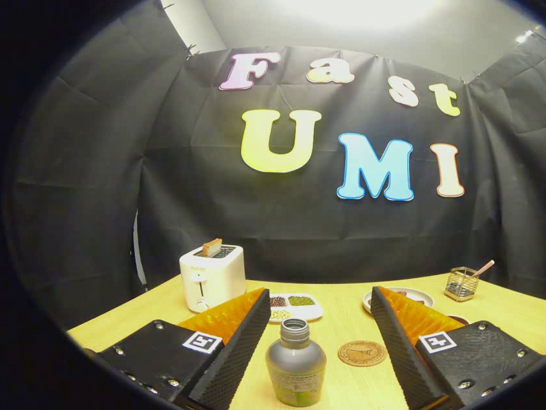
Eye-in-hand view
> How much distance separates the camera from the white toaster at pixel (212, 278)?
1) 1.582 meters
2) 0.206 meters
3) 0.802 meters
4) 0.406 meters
4) 0.406 meters
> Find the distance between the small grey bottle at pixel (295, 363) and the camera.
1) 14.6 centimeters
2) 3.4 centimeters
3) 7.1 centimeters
1) 14.6 centimeters
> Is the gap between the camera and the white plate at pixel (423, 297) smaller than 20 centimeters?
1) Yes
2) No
2) No
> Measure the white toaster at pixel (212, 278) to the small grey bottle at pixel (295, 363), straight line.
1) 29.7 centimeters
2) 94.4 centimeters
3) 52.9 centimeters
1) 29.7 centimeters
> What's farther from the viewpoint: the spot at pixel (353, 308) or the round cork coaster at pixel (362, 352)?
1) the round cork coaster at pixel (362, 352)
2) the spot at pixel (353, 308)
2) the spot at pixel (353, 308)
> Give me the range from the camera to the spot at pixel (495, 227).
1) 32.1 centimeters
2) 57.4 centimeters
2) 57.4 centimeters
